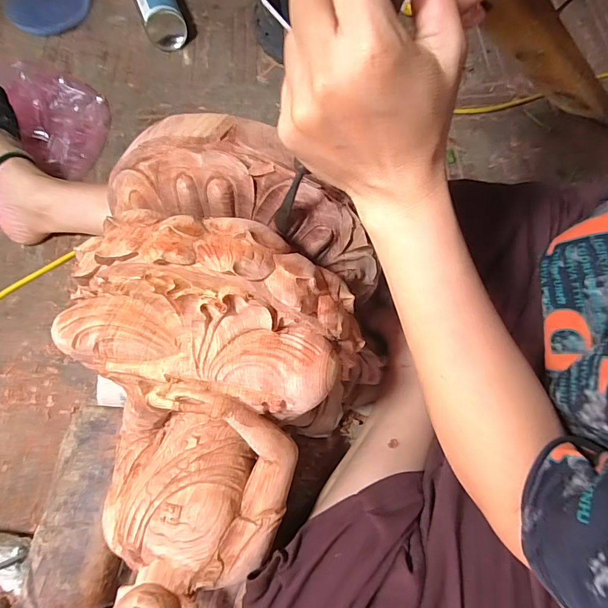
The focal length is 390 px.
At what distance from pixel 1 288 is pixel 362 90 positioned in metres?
0.571

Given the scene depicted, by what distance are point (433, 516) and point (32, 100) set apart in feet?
2.438

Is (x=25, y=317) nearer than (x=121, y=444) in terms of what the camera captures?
No

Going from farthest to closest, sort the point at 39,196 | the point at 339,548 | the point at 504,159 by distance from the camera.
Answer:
the point at 504,159, the point at 39,196, the point at 339,548

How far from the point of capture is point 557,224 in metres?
0.360

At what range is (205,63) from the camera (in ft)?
2.139

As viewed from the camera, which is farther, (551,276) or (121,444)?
(121,444)

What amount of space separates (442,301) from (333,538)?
0.682ft

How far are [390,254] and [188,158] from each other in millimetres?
163

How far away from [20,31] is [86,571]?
2.753ft

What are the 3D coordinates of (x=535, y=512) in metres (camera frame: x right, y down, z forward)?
(0.123, 0.110, 0.204)

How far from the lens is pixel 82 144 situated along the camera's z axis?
1.973 ft

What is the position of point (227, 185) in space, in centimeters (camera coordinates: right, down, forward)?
(-5.4, -8.5, 28.1)

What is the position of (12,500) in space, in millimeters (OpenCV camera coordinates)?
(-327, 220, 449)

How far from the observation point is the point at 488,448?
222 mm

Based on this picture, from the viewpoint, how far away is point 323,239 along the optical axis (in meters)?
0.300

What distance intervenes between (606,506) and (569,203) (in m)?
0.296

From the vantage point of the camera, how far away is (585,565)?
0.583ft

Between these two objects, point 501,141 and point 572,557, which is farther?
point 501,141

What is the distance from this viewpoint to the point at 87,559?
33.7 centimetres

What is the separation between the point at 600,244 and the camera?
240 mm

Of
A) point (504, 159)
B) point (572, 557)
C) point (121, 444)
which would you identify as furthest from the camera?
point (504, 159)

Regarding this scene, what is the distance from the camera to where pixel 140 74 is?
0.648 metres
